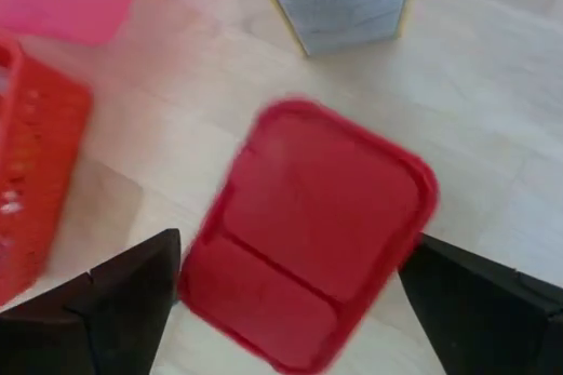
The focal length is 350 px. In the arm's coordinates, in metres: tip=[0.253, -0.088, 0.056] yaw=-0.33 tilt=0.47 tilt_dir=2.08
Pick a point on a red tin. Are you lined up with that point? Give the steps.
Red tin: at (306, 233)
Where the gripper would land: (287, 242)
Offset right in the image ≈ 0.009 m
Offset up in the image ≈ 0.006 m
Image right, in the arm's axes = (cos(yaw), sin(yaw)) = (cos(-0.33), sin(-0.33)) = (0.946, -0.324)
Image up, in the arm's axes = (-sin(yaw), cos(yaw)) = (0.324, 0.946)
Move = offset right × image right + offset up × image up = 0.009 × (0.946, -0.324) + 0.006 × (0.324, 0.946) = (0.010, 0.003) m
New position = tip + move = (0.253, -0.088) + (0.010, 0.003) = (0.263, -0.085) m
Length of the move = √(0.010² + 0.003²) = 0.010 m
Lined up (within 0.02 m)? 0.010 < 0.02, so yes
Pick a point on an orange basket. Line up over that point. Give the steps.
Orange basket: at (8, 158)
Where the gripper would land: (287, 242)
Offset right in the image ≈ -0.125 m
Offset up in the image ≈ 0.027 m
Image right, in the arm's axes = (cos(yaw), sin(yaw)) = (cos(-0.33), sin(-0.33)) = (0.946, -0.324)
Image up, in the arm's axes = (-sin(yaw), cos(yaw)) = (0.324, 0.946)
Move = offset right × image right + offset up × image up = -0.125 × (0.946, -0.324) + 0.027 × (0.324, 0.946) = (-0.110, 0.066) m
New position = tip + move = (0.253, -0.088) + (-0.110, 0.066) = (0.143, -0.022) m
Length of the move = √((-0.110)² + 0.066²) = 0.128 m
Lined up before moving (within 0.02 m)? 0.128 ≥ 0.02, so no
